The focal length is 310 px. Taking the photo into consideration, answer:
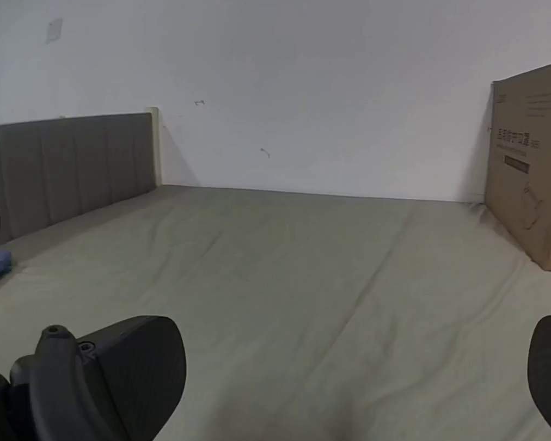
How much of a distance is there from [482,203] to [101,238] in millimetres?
1365

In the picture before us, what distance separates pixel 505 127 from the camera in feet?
2.639

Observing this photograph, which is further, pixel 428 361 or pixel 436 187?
pixel 436 187

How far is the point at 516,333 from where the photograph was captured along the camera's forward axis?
0.376 meters

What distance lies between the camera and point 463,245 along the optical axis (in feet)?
2.330

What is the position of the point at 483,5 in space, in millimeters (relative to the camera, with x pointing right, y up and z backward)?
(766, 833, -796)

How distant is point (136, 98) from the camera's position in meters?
1.483

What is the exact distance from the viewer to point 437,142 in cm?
105.5

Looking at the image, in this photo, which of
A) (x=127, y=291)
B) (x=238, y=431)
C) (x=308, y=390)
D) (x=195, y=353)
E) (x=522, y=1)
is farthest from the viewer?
(x=522, y=1)

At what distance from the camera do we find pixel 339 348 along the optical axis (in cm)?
43.2

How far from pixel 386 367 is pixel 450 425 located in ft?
0.406

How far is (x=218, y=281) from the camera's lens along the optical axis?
2.079 feet

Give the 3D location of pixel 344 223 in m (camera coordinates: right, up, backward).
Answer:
(0.207, -0.011, -0.924)

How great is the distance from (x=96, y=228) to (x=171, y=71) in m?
0.863

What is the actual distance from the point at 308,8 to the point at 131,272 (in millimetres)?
1135

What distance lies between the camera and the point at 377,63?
104.0 cm

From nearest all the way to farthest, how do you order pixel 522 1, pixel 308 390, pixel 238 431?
pixel 238 431 → pixel 308 390 → pixel 522 1

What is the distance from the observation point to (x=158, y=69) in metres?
1.388

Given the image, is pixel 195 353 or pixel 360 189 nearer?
pixel 195 353

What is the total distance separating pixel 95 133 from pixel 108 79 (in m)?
0.654

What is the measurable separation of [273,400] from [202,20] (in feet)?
4.846

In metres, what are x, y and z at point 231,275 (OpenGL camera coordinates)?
(-0.095, -0.117, -0.658)

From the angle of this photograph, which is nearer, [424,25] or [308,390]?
[308,390]
